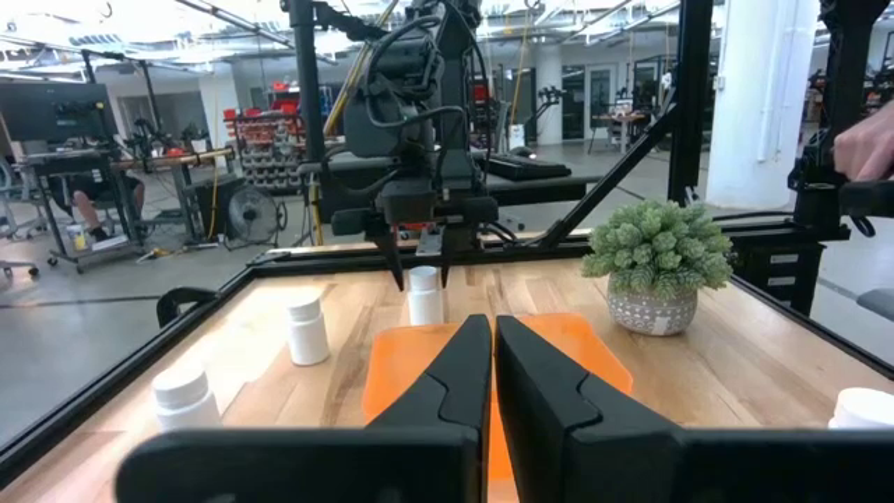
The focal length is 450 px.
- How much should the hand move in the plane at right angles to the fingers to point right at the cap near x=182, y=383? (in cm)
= left 20.9, down 14.6
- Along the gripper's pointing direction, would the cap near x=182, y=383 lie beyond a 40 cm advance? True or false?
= false
